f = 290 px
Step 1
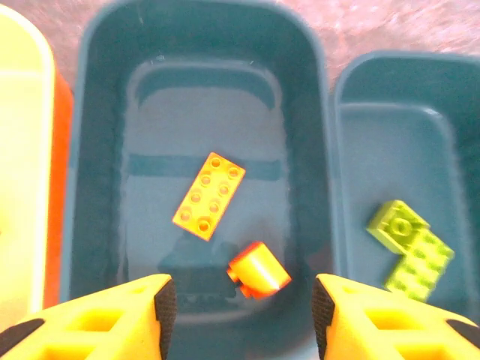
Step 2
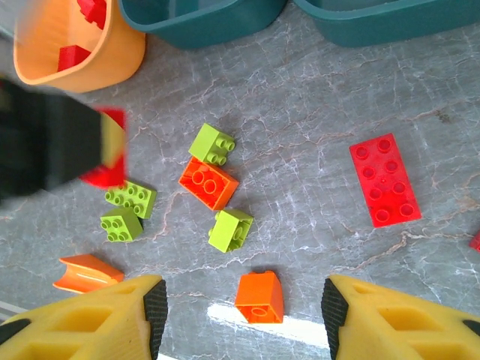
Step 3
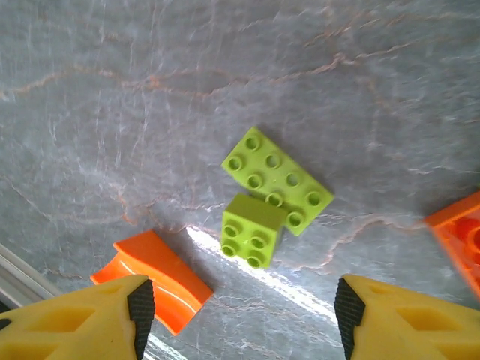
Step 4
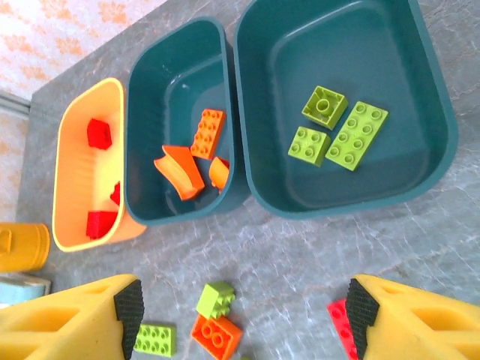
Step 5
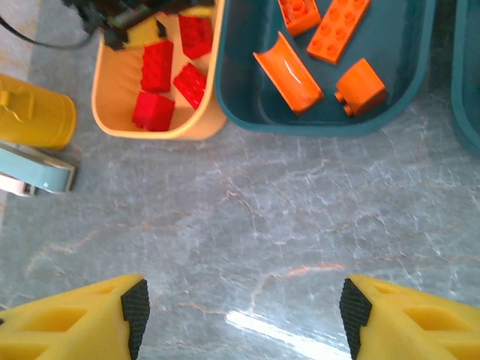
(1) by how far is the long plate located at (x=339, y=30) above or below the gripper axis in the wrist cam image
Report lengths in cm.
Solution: That's 7.7 cm up, gripper frame.
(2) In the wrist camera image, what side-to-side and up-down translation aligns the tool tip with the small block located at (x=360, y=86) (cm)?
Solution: That's 9.7 cm right and 3.4 cm up.
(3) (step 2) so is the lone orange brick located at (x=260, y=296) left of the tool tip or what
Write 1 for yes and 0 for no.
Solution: 0
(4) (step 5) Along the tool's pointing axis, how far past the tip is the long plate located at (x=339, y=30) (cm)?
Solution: That'd be 23.3 cm.
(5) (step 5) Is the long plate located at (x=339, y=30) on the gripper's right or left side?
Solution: It's right for the long plate located at (x=339, y=30).
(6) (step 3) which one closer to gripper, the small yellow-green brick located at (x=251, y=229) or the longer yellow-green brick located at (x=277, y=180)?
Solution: The answer is the small yellow-green brick.
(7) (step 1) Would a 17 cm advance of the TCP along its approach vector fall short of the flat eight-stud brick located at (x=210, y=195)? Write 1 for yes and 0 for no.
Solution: 0
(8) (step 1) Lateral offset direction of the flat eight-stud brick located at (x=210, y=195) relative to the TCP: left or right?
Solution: Left, no doubt.
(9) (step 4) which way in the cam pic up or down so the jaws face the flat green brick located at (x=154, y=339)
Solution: Looks like down.
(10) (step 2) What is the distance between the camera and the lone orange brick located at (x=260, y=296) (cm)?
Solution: I'd estimate 23.4 cm.
